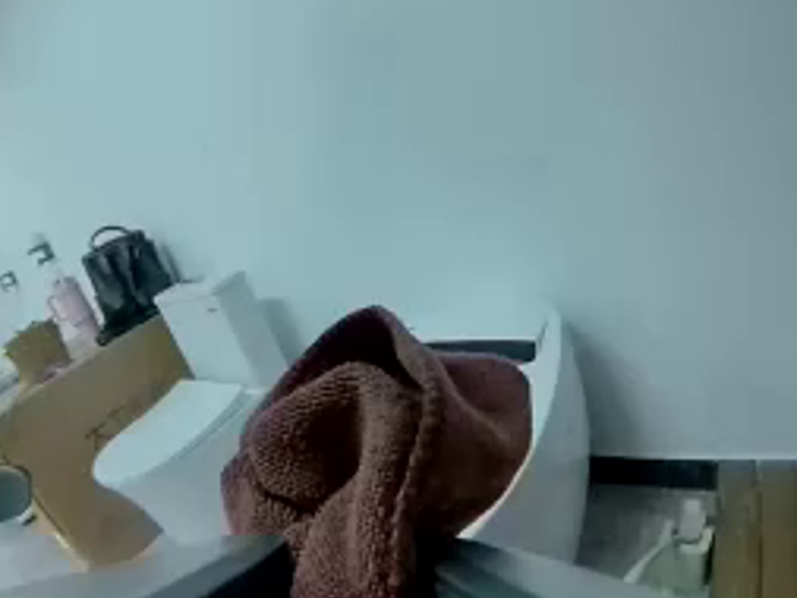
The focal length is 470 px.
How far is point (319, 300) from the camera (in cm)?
131.5
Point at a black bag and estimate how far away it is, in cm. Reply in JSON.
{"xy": [127, 269], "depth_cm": 153.8}
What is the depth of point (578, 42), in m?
0.684
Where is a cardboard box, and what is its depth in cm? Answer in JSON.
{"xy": [64, 420], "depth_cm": 127.2}
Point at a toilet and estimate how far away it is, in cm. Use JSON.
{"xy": [168, 461], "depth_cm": 107.5}
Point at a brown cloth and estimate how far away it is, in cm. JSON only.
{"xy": [385, 442], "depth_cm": 9.5}
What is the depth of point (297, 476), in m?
0.105
